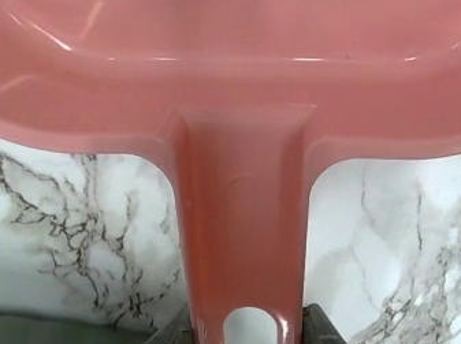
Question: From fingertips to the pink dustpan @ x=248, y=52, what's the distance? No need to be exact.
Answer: around 7 cm

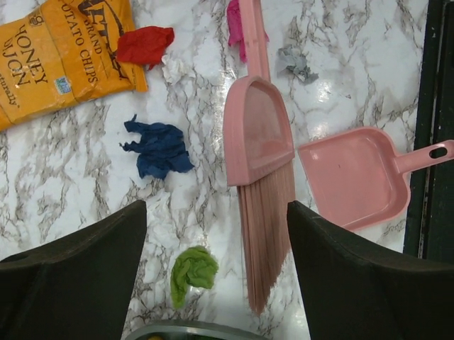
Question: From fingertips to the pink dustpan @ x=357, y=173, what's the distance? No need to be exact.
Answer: around 33 cm

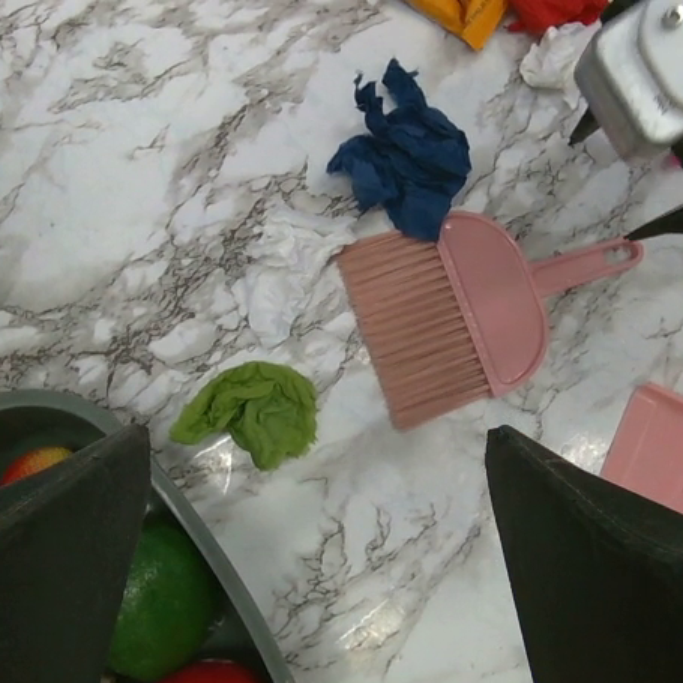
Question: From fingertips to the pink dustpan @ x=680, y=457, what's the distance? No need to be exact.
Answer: around 31 cm

